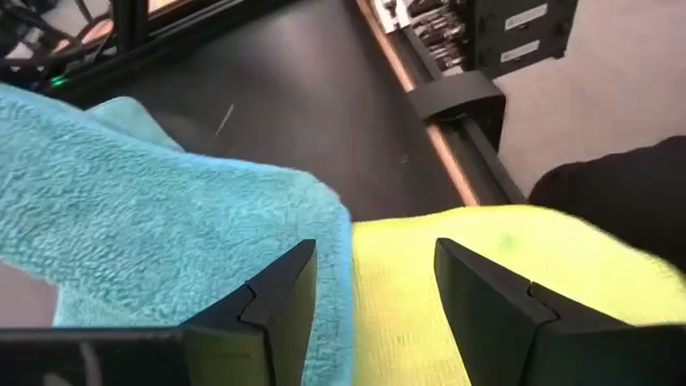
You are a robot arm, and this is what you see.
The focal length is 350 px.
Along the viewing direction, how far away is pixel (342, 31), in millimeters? 271 millimeters.
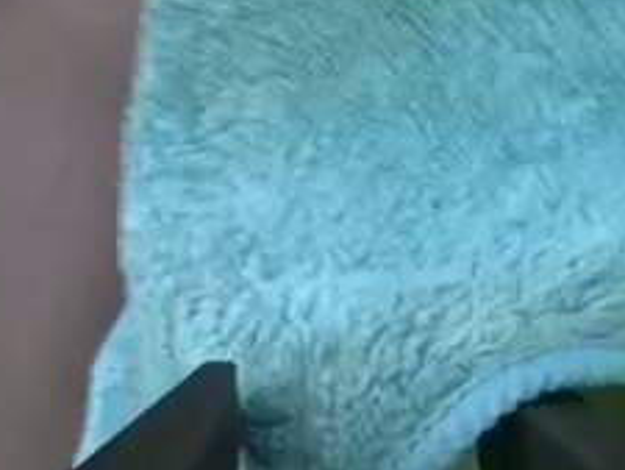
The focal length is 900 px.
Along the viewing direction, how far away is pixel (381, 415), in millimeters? 118 millimeters.
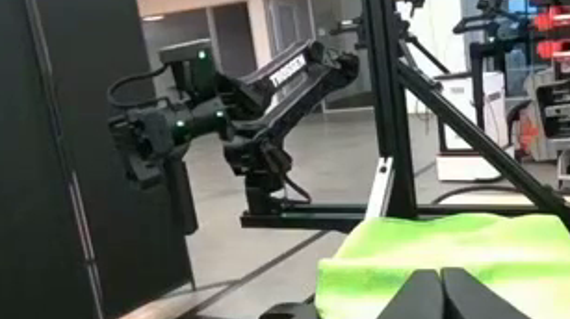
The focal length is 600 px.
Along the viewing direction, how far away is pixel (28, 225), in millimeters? 2197 millimeters.
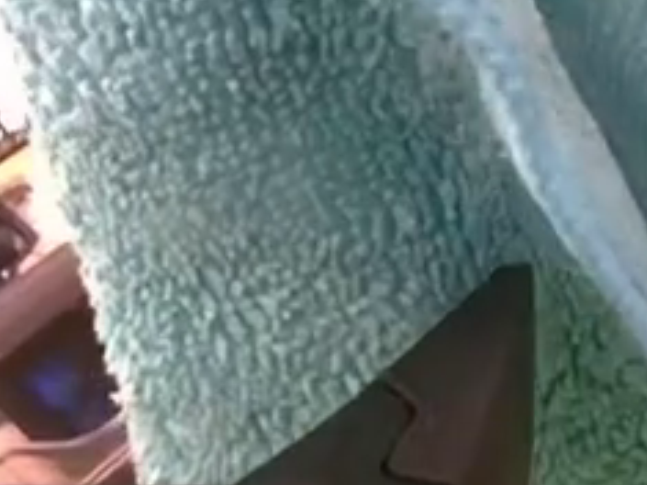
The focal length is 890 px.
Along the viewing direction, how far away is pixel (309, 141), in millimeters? 110 millimeters.
